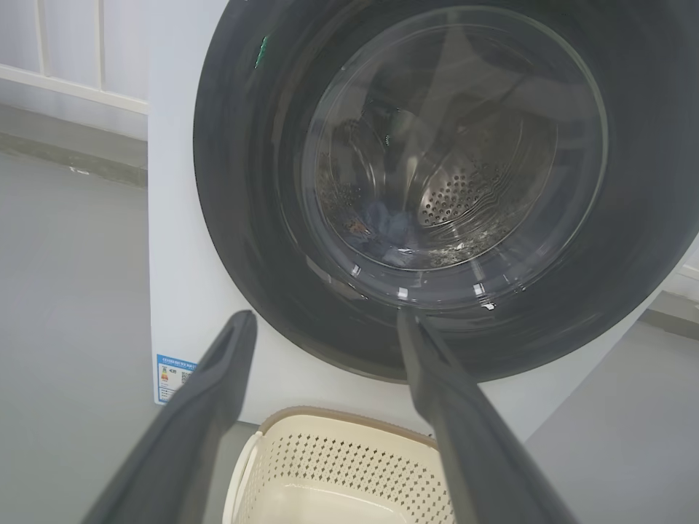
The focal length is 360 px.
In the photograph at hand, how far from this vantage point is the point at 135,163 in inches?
42.95

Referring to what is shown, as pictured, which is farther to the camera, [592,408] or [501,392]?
[592,408]

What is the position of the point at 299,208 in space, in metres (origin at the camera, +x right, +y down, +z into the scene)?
(-0.052, -0.056, 0.376)

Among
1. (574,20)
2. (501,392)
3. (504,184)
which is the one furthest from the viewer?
(501,392)

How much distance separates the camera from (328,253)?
411 millimetres

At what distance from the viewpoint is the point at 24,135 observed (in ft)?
3.432

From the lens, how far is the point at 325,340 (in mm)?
420

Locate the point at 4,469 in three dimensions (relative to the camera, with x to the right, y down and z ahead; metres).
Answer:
(-0.452, 0.272, 0.413)

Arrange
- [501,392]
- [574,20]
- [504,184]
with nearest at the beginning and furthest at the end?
[574,20] → [504,184] → [501,392]

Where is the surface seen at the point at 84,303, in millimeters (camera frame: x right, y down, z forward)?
(-549, 85, 703)

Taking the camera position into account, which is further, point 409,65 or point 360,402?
point 360,402

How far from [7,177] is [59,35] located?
44.8 centimetres

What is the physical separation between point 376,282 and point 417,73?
0.741 feet

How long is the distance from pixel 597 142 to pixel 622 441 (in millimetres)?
815

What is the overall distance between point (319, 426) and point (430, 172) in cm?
36.0

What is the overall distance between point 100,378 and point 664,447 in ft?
4.055

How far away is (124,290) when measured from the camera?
0.759m

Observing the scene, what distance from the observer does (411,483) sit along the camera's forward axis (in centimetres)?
50.1

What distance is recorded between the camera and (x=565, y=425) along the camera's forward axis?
0.798 m

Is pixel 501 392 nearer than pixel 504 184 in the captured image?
No

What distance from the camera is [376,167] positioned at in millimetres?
378

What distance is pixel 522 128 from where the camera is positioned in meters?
0.356

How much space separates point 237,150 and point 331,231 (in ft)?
0.440
